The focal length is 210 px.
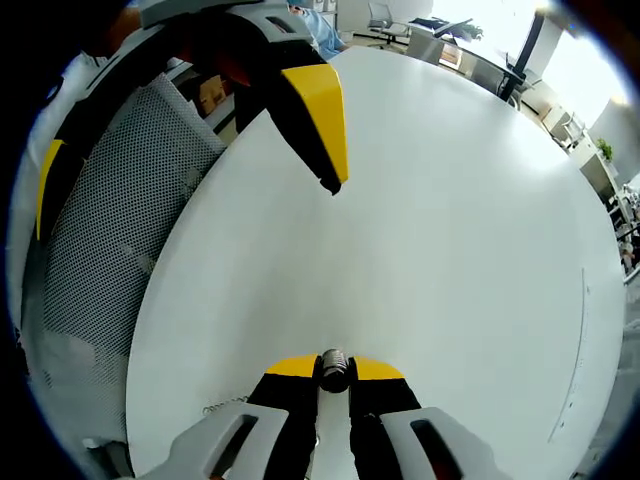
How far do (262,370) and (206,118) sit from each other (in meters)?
1.69

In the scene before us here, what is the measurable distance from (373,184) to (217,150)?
18.6cm

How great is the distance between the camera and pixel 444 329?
0.15m

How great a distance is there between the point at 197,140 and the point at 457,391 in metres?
0.36

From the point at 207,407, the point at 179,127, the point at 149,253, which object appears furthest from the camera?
the point at 149,253

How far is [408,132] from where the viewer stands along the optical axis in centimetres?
21.4

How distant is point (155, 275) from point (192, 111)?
0.18 metres

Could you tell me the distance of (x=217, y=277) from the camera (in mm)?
160

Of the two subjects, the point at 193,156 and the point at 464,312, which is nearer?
the point at 464,312

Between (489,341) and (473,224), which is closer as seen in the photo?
(489,341)

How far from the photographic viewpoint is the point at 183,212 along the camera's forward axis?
7.08 inches

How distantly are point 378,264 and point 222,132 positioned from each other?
155.4 cm

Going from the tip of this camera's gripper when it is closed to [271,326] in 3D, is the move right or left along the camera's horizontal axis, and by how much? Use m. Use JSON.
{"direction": "left", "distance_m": 0.047}

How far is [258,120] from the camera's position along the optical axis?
0.22 meters

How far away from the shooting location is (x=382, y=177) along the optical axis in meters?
0.19

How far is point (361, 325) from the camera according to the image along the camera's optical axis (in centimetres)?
14.9

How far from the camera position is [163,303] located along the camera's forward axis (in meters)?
0.15

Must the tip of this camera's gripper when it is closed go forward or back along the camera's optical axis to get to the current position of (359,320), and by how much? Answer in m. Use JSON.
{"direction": "forward", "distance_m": 0.025}

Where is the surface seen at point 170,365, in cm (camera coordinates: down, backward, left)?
(9.9, -13.3, 14.5)

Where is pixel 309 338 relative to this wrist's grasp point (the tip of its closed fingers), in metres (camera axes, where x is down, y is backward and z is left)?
(-0.002, -0.021, 0.019)

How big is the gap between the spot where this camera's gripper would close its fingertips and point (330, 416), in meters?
0.06

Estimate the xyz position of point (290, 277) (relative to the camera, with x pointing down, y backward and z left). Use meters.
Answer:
(0.016, -0.160, 0.030)

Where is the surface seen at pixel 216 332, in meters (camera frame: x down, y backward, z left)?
(0.061, -0.145, 0.091)

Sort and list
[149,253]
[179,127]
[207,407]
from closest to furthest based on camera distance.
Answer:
[207,407] → [179,127] → [149,253]

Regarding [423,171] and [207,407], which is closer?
[207,407]

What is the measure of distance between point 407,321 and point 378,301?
0.092 feet

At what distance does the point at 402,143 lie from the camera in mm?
207
